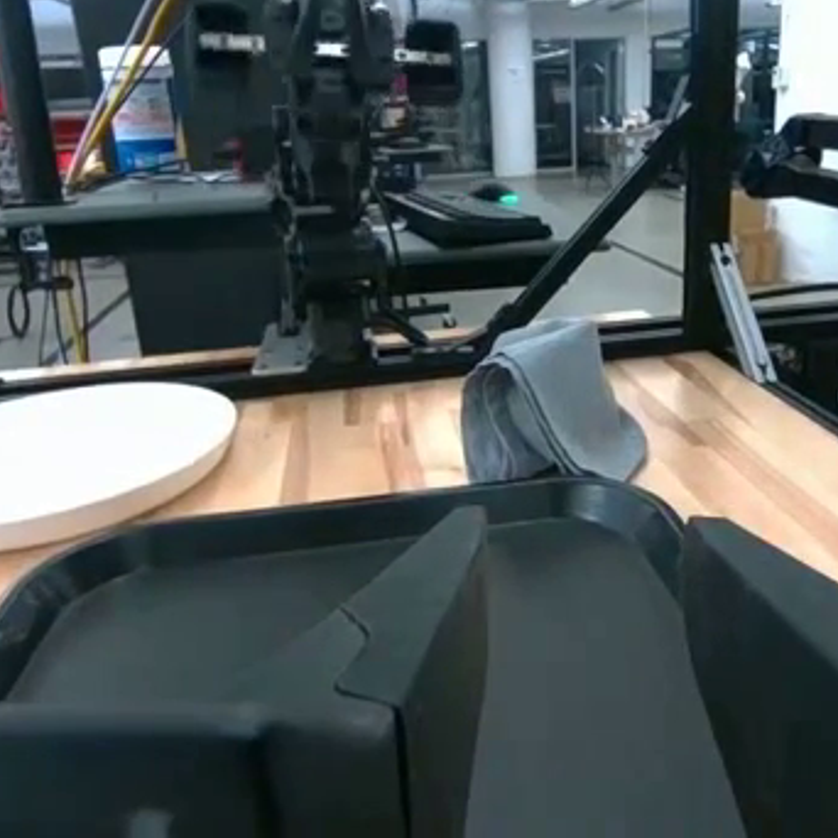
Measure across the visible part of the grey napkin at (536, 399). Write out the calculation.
Physical size ~ 10.7 cm
Edge pixels: (463, 401), (613, 398)
Size in the image = sqrt((613 - 463)**2 + (401 - 398)**2) = 150 px
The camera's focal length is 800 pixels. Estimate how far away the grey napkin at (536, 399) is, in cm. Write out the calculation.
Distance from the camera = focal length * physical size / size in the image = 800 * 10.7 / 150 = 57.1 cm
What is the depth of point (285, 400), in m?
0.729
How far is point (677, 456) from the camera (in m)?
0.581
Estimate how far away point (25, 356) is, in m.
3.536
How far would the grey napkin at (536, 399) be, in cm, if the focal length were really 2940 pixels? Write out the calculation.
Distance from the camera = focal length * physical size / size in the image = 2940 * 10.7 / 150 = 209.7 cm
